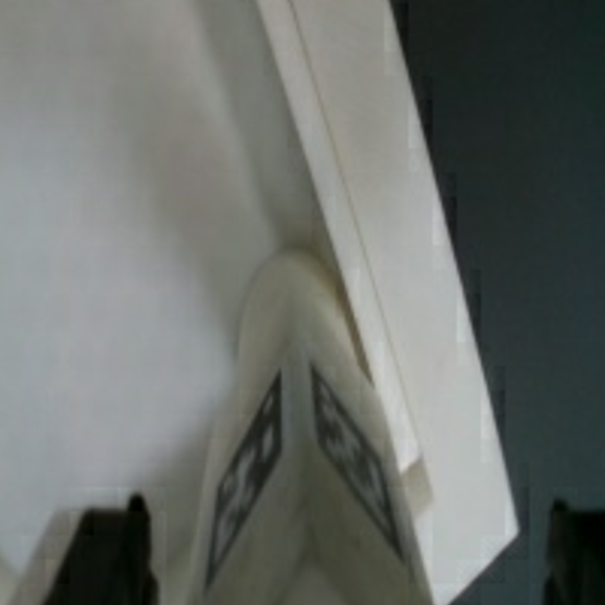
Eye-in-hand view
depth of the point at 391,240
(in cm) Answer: Approximately 12.4cm.
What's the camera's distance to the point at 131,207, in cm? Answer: 14.4cm or so.
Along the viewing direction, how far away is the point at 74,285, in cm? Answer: About 14.6cm from the camera.
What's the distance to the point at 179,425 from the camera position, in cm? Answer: 15.7cm from the camera.
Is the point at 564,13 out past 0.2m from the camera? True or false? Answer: False
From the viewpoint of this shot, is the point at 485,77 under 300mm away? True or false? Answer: True
